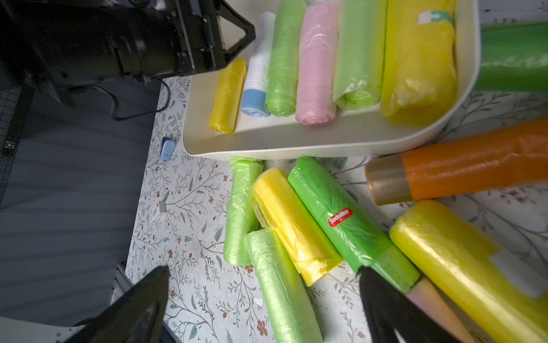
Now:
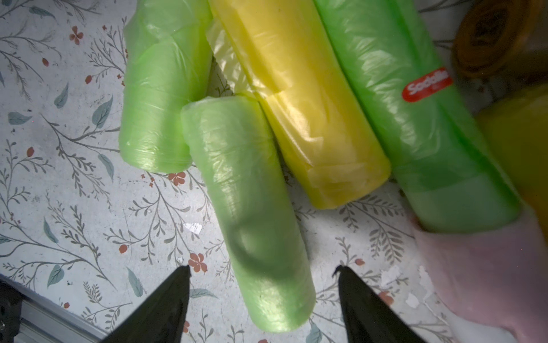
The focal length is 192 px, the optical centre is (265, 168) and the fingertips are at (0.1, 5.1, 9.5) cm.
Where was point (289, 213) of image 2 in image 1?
[298, 288]
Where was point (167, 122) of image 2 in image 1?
[241, 242]
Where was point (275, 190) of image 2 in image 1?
[288, 274]
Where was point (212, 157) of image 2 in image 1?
[255, 258]
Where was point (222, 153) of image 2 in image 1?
[259, 255]
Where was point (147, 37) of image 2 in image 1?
[232, 208]
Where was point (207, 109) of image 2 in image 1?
[252, 236]
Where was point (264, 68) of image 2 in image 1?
[270, 217]
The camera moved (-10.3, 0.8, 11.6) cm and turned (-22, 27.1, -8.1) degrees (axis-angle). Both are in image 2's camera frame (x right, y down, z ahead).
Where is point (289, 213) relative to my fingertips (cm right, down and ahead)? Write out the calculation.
Same point in image 1: (298, 288)
Lens distortion: small
With the camera's turn undone = (298, 288) rotated by (22, -27.1, 8.1) degrees = (195, 201)
Disparity in x = 195 - 289 = -94 px
Pixels from centre = 195 - 265 = -70 px
Depth = (focal length × move right - pixels from centre × move ahead) / disparity = (192 × (-10.3) - (-70) × 11.6) / (-94) = (-1977.6 - (-812)) / (-94) = -1165.6 / (-94) = 12.4 cm
Right of the camera ≈ 1.5 cm
Down from the camera ≈ 2.7 cm
Offset = (right, down, depth) - fingertips = (1.5, 2.7, 12.4) - (0.1, 5.1, 9.5) = (1.4, -2.4, 2.9) cm
Would closing now pinch that exact spot? no
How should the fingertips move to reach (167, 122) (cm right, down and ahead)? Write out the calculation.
Same point in image 1: (241, 242)
Lens distortion: small, but non-square pixels can throw off triangulation
Depth by eye ≈ 11.4 cm
Right of the camera ≈ -5.8 cm
Down from the camera ≈ -2.5 cm
Offset = (right, down, depth) - fingertips = (-5.8, -2.5, 11.4) - (0.1, 5.1, 9.5) = (-5.9, -7.6, 1.9) cm
Would closing now pinch that exact spot? no
